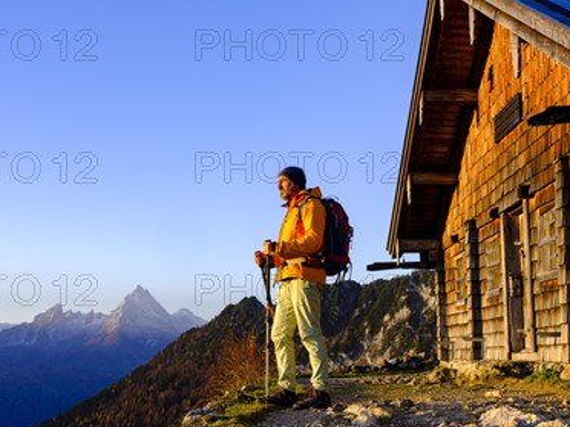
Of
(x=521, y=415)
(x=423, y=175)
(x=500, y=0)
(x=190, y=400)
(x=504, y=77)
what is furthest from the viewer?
(x=190, y=400)

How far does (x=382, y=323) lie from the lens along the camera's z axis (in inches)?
1461

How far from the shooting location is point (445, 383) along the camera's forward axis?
12.9 metres

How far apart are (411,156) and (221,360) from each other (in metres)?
12.2

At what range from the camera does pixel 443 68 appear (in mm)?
14713

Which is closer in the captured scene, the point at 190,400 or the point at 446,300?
the point at 446,300

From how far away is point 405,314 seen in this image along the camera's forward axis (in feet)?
119

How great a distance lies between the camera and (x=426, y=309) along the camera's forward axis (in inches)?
1417

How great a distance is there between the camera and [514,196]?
12478 millimetres

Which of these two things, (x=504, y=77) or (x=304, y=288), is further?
(x=504, y=77)

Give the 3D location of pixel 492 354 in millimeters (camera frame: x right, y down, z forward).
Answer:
(3853, 2617, 13887)

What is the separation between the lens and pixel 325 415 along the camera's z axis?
7.02m

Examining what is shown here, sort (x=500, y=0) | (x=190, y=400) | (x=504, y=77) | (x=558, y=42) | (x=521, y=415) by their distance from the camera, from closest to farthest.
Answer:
(x=521, y=415) < (x=558, y=42) < (x=500, y=0) < (x=504, y=77) < (x=190, y=400)

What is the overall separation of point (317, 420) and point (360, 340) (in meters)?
30.8

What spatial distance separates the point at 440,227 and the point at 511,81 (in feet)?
21.0

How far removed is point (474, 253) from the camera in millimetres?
15035

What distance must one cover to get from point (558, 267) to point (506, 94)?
3711mm

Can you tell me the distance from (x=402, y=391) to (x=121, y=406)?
28.0 metres

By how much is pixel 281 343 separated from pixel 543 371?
16.5 feet

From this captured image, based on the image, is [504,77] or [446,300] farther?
[446,300]

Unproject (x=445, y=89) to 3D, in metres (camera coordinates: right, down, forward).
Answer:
(3.17, -2.45, 15.08)

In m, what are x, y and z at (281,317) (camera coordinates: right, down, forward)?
(-0.04, 1.06, 7.75)

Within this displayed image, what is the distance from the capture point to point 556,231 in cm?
1051
